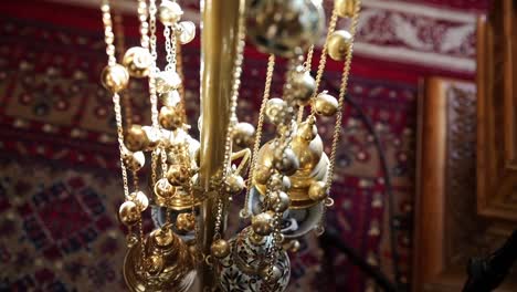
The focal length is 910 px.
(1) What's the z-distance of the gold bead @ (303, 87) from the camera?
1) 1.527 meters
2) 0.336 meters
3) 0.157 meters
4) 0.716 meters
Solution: 4
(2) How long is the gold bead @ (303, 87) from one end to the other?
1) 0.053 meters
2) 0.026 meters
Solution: 2
